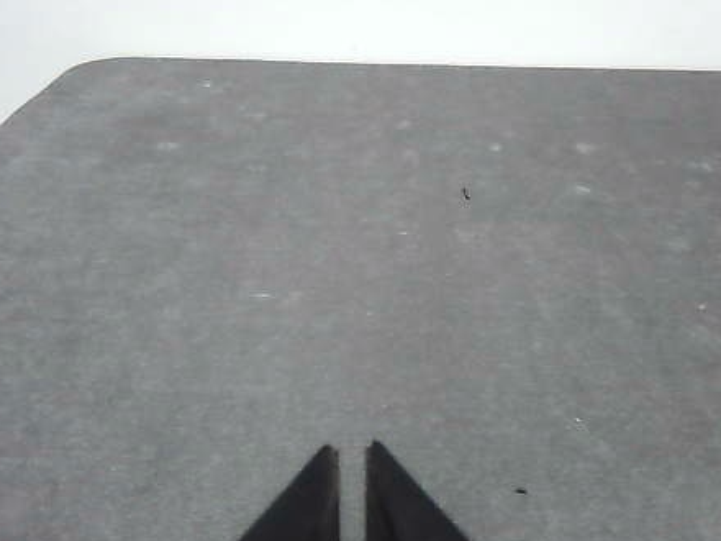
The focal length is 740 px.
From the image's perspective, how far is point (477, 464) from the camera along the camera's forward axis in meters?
0.283

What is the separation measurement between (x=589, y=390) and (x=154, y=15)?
553 millimetres

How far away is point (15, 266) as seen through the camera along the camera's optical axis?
0.399m

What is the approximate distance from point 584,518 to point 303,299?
6.81 inches

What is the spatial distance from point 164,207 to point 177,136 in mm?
118

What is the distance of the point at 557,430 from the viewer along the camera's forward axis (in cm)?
30.0

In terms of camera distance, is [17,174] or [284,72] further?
[284,72]

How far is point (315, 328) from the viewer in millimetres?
356

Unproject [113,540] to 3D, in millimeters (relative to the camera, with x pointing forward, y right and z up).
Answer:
(250, -84, -91)

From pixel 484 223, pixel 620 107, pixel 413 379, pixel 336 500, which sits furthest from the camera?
pixel 620 107

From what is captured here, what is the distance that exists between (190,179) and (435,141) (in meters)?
0.184

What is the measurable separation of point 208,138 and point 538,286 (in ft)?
0.940

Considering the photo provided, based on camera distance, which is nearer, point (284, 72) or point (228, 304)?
point (228, 304)

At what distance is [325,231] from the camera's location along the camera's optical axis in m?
0.438

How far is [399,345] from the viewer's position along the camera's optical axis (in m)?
0.345

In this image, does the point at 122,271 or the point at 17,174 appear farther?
the point at 17,174

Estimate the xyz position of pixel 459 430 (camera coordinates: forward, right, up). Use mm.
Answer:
(298, 40, -64)

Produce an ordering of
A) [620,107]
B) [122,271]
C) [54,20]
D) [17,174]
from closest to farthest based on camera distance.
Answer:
[122,271] → [17,174] → [620,107] → [54,20]

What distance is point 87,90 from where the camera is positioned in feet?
2.115

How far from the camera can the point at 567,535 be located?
0.838 ft

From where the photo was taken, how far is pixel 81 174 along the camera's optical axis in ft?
1.641

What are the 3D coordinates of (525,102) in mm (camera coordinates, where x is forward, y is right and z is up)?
(638, 140, 143)

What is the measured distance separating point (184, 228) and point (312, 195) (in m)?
0.087
